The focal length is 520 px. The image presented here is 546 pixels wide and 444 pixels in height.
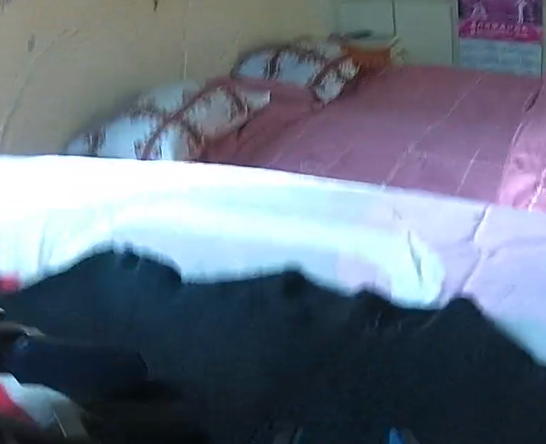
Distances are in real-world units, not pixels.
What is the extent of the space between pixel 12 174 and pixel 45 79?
739mm

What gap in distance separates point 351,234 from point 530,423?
16.8 centimetres

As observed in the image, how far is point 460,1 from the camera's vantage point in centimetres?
210.2

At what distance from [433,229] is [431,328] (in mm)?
101

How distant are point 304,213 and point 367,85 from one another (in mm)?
1428

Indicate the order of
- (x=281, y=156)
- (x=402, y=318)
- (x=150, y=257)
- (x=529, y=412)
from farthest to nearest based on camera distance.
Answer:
1. (x=281, y=156)
2. (x=150, y=257)
3. (x=402, y=318)
4. (x=529, y=412)

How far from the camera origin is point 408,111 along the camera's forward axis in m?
1.403

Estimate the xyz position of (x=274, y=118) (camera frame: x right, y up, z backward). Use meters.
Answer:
(0.000, 0.273, -1.354)

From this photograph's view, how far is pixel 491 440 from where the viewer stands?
156 millimetres

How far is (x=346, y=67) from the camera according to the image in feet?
5.399

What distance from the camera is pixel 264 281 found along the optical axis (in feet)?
0.846

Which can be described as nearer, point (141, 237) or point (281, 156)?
point (141, 237)

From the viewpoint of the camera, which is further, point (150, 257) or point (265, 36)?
point (265, 36)

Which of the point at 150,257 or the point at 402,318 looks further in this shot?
the point at 150,257

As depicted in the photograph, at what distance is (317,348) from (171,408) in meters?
0.065

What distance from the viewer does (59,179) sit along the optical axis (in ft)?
1.689

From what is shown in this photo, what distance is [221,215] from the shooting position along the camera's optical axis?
1.180 feet

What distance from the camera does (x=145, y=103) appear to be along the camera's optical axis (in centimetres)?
123.0

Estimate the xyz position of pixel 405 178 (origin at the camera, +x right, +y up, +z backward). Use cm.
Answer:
(26.7, 9.4, -104.5)

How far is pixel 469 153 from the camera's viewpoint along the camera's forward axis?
1117mm

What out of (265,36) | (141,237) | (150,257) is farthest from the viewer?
(265,36)

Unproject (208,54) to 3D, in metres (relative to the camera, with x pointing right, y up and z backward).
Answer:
(-0.225, 0.560, -1.680)

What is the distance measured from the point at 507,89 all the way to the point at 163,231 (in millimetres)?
1477
